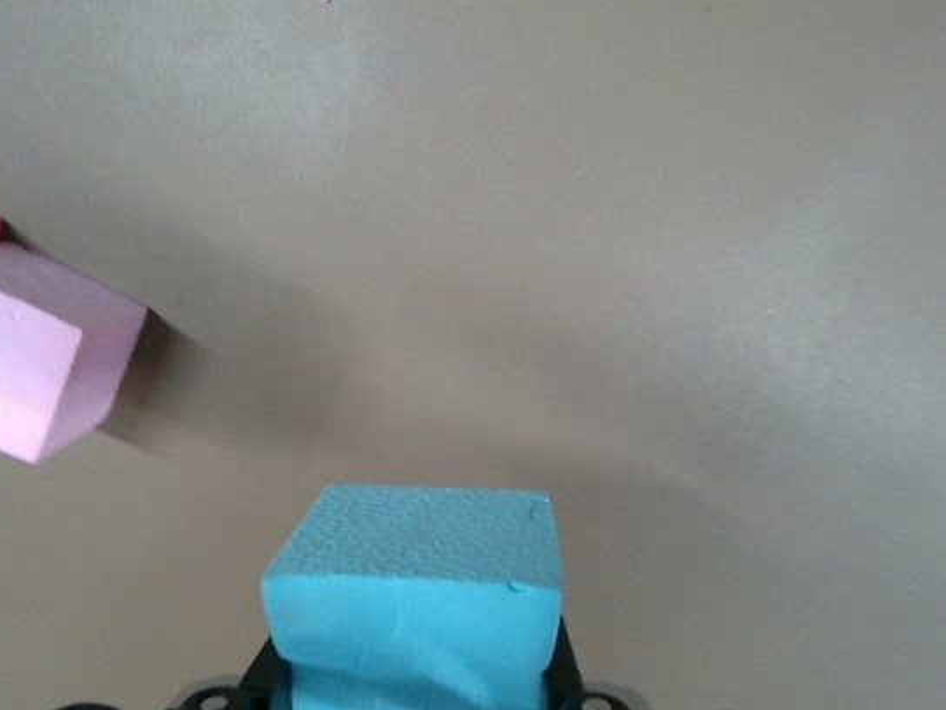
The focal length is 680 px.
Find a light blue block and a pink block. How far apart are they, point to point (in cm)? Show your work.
Light blue block: pixel (415, 597), depth ≈ 12.5 cm
Pink block: pixel (18, 343), depth ≈ 25.1 cm
Difference in the image plane ≈ 16.9 cm
Depth difference = 25.1 − 12.5 = 12.6 cm
Total distance = √(difference in the image plane² + depth difference²) = √(16.9² + 12.6²) = 21.1 cm
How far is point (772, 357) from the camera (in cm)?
31.4
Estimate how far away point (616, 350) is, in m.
0.31
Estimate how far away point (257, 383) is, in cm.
31.6
